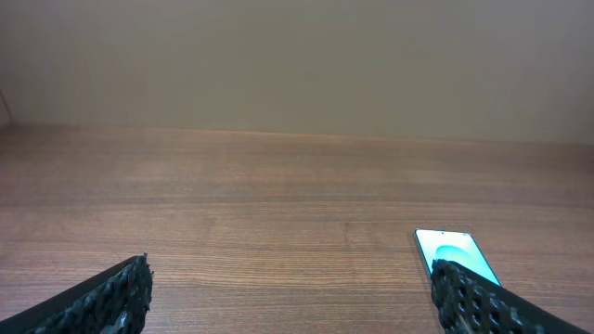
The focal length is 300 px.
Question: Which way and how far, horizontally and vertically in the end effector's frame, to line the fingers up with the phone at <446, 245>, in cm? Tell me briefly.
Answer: Move 17.5 cm right and 16.3 cm down.

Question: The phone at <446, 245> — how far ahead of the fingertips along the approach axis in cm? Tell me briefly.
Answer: The phone at <446, 245> is 20.4 cm ahead.

